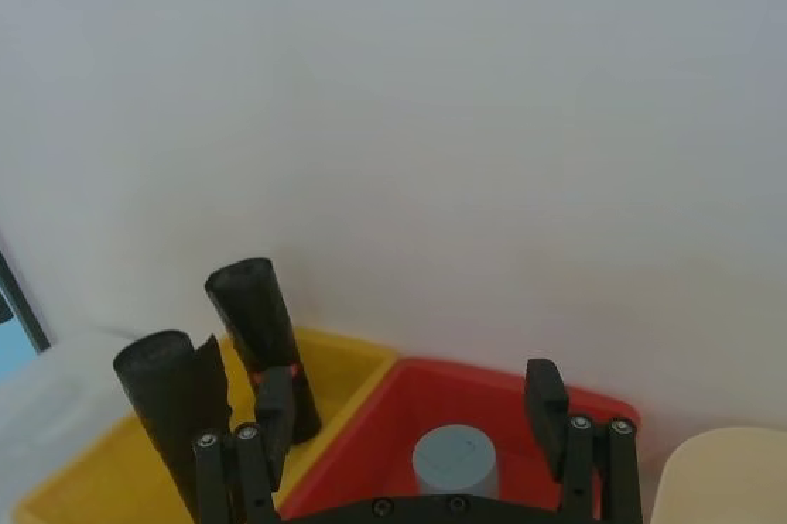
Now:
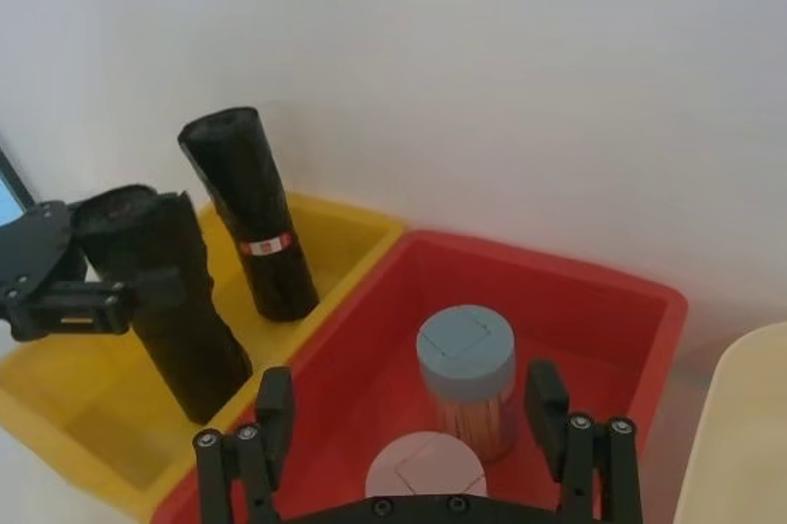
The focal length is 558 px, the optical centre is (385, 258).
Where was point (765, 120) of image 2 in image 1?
[672, 268]
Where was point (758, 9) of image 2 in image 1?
[651, 191]
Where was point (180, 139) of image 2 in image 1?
[207, 287]
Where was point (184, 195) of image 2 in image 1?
[212, 337]
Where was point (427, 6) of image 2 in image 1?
[410, 182]
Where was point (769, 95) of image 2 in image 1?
[671, 250]
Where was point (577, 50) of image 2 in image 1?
[527, 216]
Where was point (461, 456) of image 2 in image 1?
out of view
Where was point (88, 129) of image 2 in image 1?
[111, 272]
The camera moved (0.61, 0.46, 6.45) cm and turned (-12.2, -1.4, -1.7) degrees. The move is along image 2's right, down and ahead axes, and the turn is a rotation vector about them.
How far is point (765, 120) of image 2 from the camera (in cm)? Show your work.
Same point in image 1: (672, 268)
Lens distortion: small
With the camera's turn undone = (672, 268) rotated by (12.2, 1.4, 1.7) degrees = (696, 156)
Parallax in x = 696 - 765 = -69 px
Pixels from centre = 696 - 385 = 311 px
Depth = (focal length · move right - pixels from centre · move ahead) / parallax = (558 · 0.61 - 311 · 6.45) / (-69) = (340.38 - 2005.95) / (-69) = -1665.57 / (-69) = 24.1 cm
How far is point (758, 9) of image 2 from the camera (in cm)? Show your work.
Same point in image 1: (651, 191)
Lens distortion: small
With the camera's turn undone = (651, 191) rotated by (12.2, 1.4, 1.7) degrees = (685, 73)
Parallax in x = 685 - 758 = -73 px
Pixels from centre = 685 - 385 = 300 px
Depth = (focal length · move right - pixels from centre · move ahead) / parallax = (558 · 0.61 - 300 · 6.45) / (-73) = (340.38 - 1935) / (-73) = -1594.62 / (-73) = 21.8 cm
